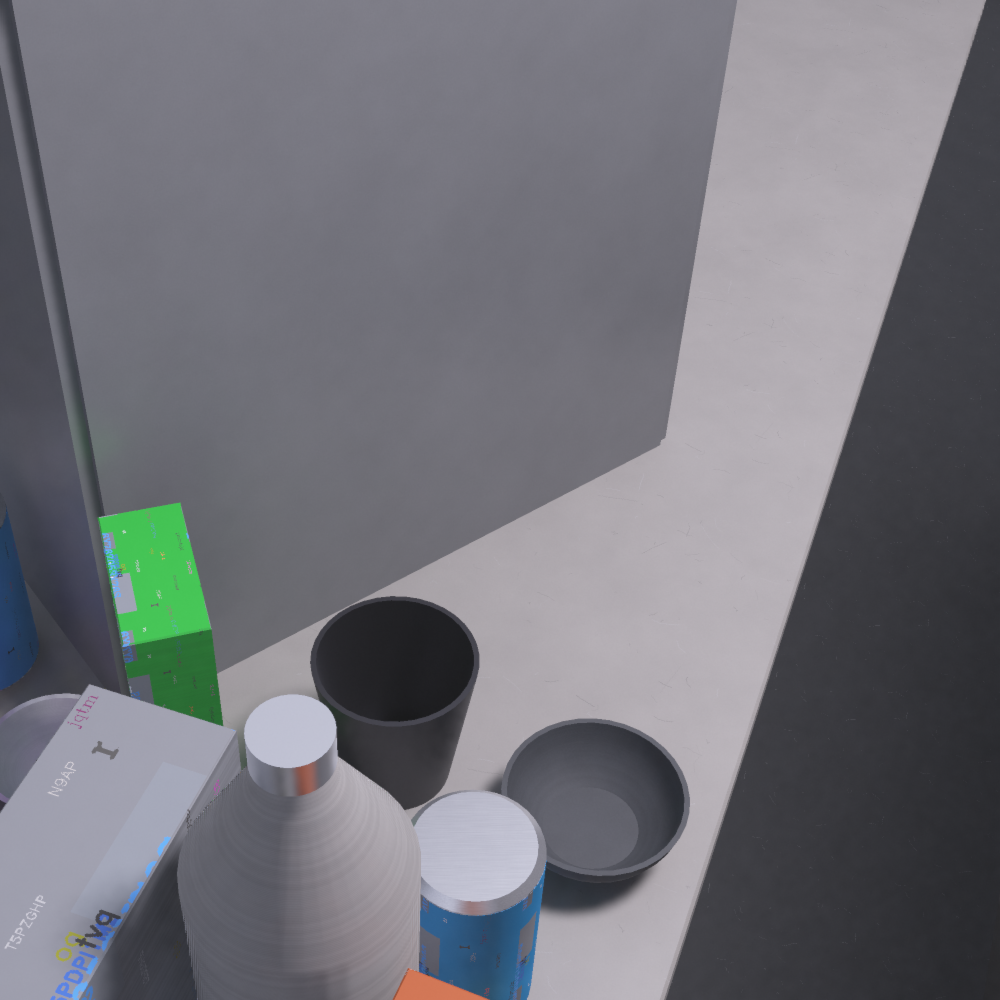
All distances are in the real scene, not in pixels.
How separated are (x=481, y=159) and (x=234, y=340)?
16.0 centimetres

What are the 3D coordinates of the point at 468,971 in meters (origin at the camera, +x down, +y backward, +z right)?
(0.217, -0.716, -0.015)

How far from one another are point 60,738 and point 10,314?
0.751 feet

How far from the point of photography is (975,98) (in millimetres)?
2867

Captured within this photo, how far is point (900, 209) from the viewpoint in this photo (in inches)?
51.85

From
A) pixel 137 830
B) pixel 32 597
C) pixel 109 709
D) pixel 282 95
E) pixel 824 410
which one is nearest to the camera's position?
pixel 137 830

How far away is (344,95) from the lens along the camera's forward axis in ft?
2.37

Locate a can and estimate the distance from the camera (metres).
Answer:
[480, 892], 0.685 metres

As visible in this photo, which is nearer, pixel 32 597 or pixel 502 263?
pixel 502 263

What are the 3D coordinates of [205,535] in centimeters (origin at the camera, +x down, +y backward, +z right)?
(1.9, -84.3, -16.0)

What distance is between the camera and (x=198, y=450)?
31.54 inches

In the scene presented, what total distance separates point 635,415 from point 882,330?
4.607 feet

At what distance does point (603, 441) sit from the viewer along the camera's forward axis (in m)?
1.04

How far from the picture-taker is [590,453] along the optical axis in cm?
103.7

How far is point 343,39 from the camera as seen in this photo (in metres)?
0.70

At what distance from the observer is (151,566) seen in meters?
0.74

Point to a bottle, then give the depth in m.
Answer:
[300, 872], 0.522 m

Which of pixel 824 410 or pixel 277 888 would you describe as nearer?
pixel 277 888

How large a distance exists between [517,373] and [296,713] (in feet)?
1.48
